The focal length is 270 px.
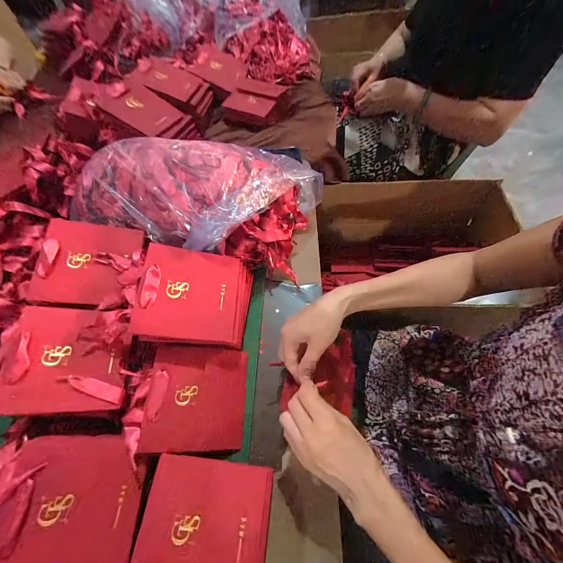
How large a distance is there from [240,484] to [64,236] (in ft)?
1.51

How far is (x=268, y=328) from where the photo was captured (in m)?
0.48

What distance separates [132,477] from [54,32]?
1.57 metres

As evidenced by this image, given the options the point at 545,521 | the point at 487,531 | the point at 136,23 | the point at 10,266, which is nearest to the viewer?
the point at 545,521

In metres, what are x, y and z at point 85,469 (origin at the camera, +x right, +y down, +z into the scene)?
(-0.243, 0.233, 0.337)

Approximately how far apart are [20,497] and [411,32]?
46.67 inches

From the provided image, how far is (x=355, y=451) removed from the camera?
280 mm

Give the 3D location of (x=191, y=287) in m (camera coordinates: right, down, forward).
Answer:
(-0.137, 0.009, 0.413)

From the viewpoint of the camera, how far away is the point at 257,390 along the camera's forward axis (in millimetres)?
431

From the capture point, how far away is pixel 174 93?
679 millimetres

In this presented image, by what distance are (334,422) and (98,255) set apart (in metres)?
0.44

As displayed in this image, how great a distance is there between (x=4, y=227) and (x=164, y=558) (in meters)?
0.57

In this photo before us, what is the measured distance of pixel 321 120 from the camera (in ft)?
2.54

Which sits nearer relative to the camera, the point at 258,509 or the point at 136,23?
the point at 258,509

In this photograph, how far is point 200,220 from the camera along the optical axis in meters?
0.44

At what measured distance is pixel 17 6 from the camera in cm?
170.5

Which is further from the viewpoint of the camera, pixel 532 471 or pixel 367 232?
pixel 367 232

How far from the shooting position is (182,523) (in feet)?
1.05

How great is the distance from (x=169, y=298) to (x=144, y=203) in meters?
0.20

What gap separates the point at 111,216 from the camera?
494mm

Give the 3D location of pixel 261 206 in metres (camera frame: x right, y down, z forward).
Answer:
(-0.032, -0.118, 0.429)

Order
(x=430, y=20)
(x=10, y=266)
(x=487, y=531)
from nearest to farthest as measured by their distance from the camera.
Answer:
1. (x=487, y=531)
2. (x=10, y=266)
3. (x=430, y=20)

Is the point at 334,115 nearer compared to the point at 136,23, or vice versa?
the point at 334,115
